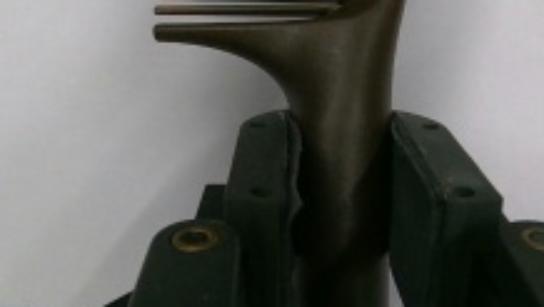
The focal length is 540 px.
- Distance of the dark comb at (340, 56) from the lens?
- 9.3 centimetres.
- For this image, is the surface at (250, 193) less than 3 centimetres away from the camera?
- No.
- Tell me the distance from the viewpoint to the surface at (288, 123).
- 9.8 centimetres.
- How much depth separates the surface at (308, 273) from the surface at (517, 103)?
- 3.9 centimetres.
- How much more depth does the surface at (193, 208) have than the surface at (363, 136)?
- 3.6 centimetres.
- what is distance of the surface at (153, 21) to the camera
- 14.1 centimetres.
